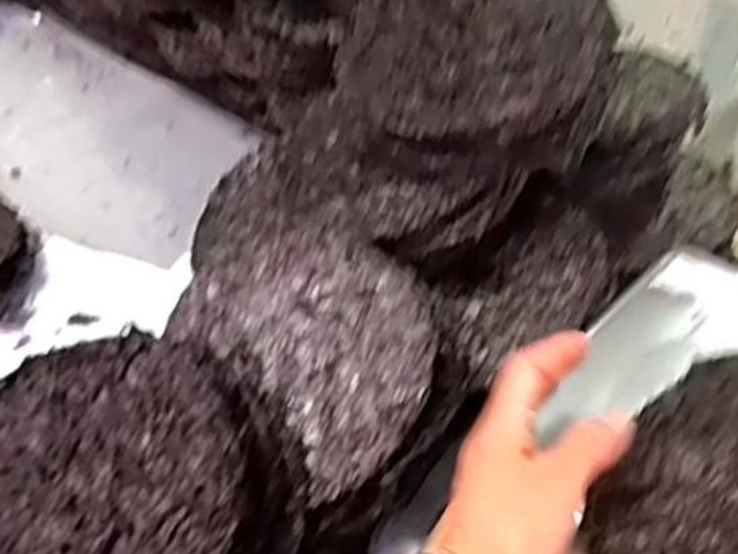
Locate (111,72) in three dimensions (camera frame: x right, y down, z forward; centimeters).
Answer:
(-34.9, -27.8, 127.7)

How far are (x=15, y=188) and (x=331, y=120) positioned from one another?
0.518m

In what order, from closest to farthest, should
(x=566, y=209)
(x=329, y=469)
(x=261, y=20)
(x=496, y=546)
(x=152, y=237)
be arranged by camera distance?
(x=496, y=546) < (x=329, y=469) < (x=566, y=209) < (x=261, y=20) < (x=152, y=237)

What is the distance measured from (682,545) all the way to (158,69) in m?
1.053

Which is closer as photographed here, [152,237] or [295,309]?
[295,309]

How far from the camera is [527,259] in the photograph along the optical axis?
687 millimetres

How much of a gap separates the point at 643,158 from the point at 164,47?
67.0 centimetres

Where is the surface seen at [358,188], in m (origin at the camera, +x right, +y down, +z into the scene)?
(-0.007, -0.069, 0.700)

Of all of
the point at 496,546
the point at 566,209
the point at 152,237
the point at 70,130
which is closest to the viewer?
the point at 496,546

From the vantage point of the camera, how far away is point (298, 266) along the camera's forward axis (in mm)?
622

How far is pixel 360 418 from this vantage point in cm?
57.1

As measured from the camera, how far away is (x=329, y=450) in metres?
0.569

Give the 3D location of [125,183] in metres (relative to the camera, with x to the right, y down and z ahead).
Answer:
(-0.295, -0.112, 1.129)

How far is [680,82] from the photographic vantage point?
0.803 m

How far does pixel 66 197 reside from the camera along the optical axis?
3.623ft

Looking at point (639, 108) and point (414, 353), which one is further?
point (639, 108)

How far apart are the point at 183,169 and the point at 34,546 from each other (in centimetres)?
67.8

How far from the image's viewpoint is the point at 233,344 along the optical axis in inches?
24.30

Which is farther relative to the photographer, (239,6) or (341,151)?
(239,6)

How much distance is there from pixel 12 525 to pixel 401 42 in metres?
0.437

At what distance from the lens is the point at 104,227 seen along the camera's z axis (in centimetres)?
106.5

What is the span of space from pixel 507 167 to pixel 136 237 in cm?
54.0

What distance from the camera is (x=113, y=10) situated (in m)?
1.213
